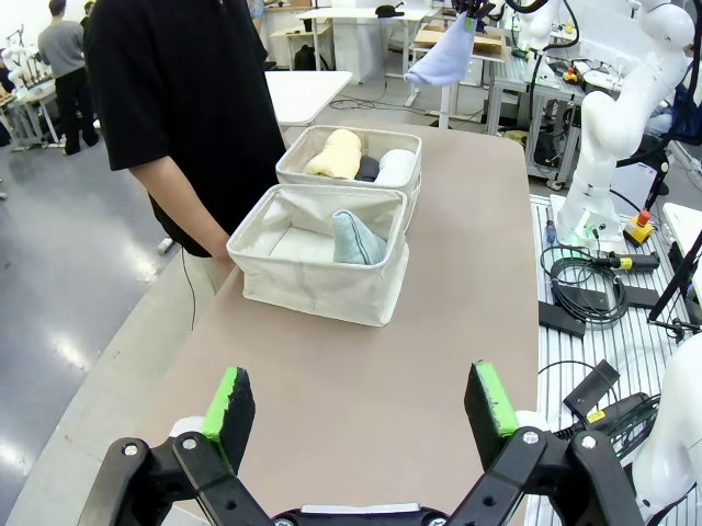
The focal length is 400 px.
**Question:** Quick one: depth of the yellow roll?
**Answer:** Approximately 0.823 meters

**Question:** Point to a white roll, then give the depth in meters.
**Answer:** <395, 168>, 0.834 meters

